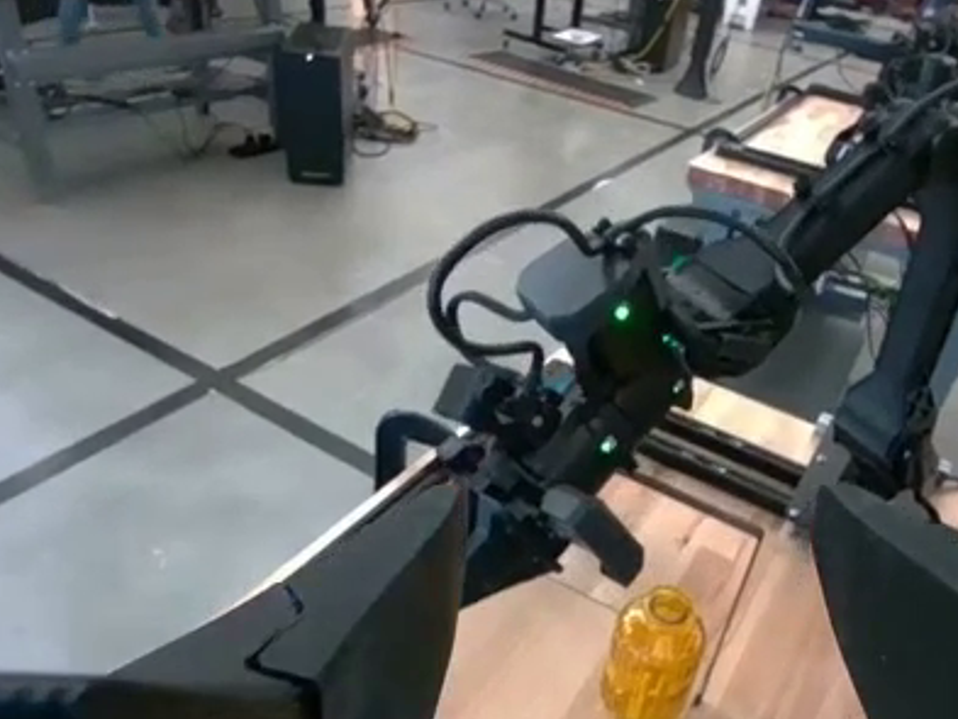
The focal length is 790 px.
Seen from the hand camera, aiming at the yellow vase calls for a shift down.
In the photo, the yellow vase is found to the right of the gripper.
